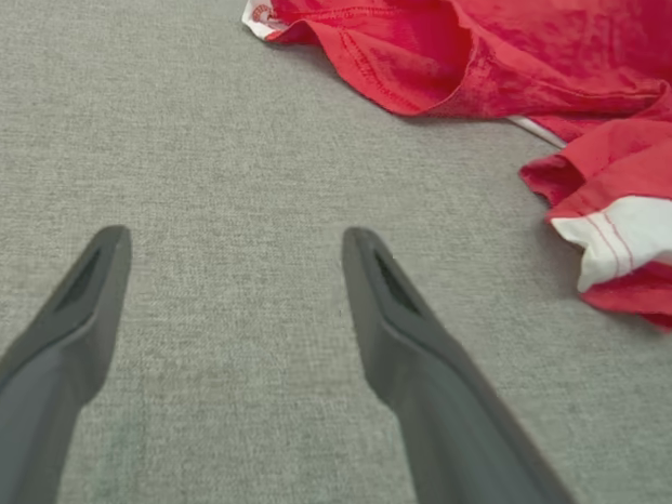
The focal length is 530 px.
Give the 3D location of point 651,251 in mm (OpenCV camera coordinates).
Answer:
(105, -1, 203)

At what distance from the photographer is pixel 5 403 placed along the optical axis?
0.204ft

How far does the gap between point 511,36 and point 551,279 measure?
134 mm

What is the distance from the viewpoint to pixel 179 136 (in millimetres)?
206

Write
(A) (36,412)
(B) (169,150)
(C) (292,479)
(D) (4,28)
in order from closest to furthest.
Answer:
1. (A) (36,412)
2. (C) (292,479)
3. (B) (169,150)
4. (D) (4,28)

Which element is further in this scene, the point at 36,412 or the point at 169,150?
the point at 169,150

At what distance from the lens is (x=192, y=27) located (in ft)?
0.885

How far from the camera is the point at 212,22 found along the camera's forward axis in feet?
0.925

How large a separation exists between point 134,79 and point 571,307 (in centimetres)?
19.7

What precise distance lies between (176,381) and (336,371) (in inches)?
1.87

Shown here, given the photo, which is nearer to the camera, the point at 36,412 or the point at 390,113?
the point at 36,412

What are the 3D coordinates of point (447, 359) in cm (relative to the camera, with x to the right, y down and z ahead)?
(1.5, 1.5, 7.9)

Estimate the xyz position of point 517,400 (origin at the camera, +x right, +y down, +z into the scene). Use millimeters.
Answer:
(54, 45, 180)

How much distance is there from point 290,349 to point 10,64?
0.572 ft

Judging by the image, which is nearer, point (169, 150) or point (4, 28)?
point (169, 150)

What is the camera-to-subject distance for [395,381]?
83mm

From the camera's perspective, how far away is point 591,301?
0.216 m

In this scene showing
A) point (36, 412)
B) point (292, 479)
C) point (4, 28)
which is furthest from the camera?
point (4, 28)

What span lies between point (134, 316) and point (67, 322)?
3.13 inches

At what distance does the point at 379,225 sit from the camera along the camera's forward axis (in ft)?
0.678

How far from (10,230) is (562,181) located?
222 mm

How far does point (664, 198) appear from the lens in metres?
0.217

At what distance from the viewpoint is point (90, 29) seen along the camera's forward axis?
241 millimetres
